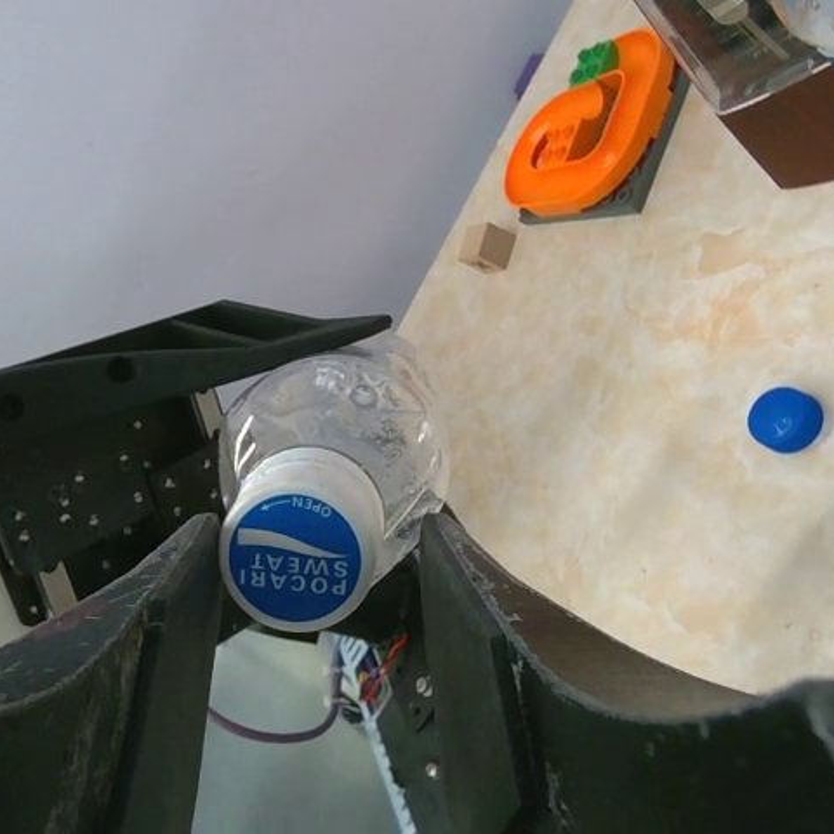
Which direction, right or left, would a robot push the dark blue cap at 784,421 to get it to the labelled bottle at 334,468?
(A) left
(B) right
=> A
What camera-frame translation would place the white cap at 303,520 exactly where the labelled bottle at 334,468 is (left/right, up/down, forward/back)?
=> 0.005m right, then 0.009m up, then 0.010m forward
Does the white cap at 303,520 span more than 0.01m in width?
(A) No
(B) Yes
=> B
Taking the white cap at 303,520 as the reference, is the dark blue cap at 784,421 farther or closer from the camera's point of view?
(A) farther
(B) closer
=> A
